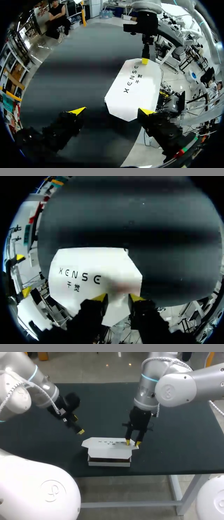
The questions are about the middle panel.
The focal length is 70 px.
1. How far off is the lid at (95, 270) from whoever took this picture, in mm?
Estimated at 143 millimetres.
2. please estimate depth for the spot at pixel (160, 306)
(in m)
Depth: 0.172 metres.
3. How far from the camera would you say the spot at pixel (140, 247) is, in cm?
15.1 centimetres from the camera.
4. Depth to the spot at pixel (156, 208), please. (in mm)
That's 114 millimetres.
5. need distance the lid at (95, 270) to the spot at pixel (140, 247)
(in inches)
Close to 4.2 inches.
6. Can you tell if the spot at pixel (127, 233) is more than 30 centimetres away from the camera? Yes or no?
No
